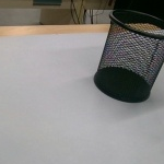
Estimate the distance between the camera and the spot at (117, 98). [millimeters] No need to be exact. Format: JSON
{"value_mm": 317}
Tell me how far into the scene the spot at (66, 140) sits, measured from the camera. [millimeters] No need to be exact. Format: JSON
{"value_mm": 237}
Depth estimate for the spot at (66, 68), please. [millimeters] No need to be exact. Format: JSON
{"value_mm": 359}
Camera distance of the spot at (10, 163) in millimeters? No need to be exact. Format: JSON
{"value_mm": 200}
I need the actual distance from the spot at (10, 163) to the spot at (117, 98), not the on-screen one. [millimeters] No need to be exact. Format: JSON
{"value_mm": 166}
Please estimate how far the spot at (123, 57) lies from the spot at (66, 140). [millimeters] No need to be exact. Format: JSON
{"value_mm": 122}
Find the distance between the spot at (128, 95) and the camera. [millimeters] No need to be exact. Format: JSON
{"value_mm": 315}
